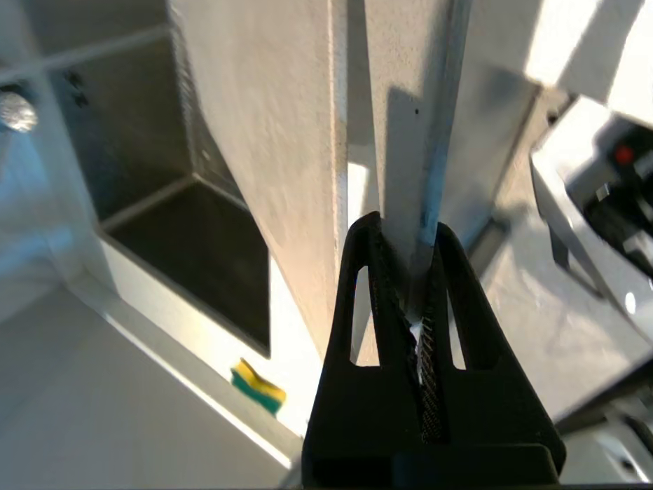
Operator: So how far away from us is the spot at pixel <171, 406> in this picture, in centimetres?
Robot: Looks like 81.7 cm.
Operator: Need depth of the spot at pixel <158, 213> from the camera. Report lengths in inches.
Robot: Roughly 35.4 in from the viewpoint.
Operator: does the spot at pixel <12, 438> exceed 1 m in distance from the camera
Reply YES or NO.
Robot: NO.
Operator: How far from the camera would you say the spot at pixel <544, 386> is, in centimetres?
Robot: I'd estimate 163.4 cm.
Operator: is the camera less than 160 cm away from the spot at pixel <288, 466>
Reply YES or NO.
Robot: YES.
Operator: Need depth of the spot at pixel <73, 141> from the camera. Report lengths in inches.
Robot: 28.0 in or so.
